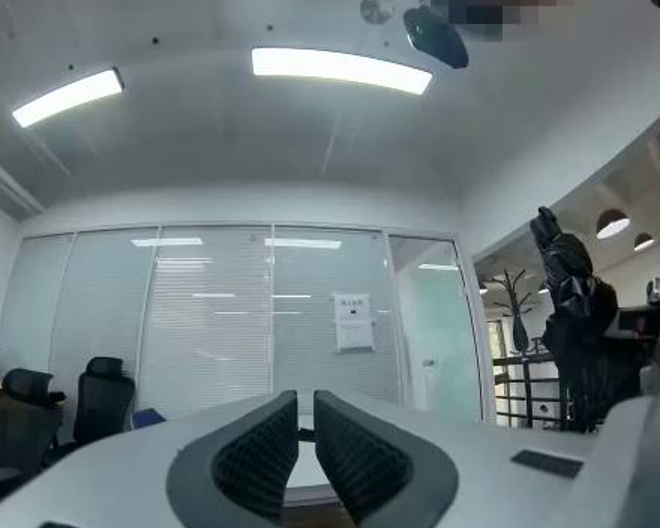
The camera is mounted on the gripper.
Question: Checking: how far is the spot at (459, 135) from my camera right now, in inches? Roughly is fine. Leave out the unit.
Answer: 100

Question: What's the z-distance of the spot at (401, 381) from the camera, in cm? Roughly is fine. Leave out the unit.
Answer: 172

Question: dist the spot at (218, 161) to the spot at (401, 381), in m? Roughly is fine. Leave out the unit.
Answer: 2.81

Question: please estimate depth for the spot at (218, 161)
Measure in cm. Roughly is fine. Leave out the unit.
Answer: 217

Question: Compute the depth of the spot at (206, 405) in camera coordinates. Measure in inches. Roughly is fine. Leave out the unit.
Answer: 52

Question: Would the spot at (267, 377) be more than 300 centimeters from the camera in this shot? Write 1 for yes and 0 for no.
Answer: 0

